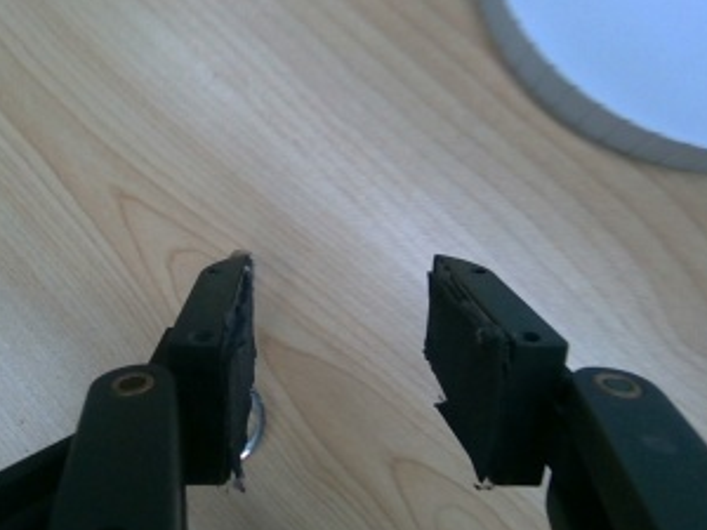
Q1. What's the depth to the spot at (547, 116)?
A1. 191 mm

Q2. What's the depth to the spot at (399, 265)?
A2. 176 mm

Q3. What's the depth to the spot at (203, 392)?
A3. 71 mm

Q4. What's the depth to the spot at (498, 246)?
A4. 180 mm

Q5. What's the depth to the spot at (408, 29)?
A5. 193 mm

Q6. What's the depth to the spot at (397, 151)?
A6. 184 mm

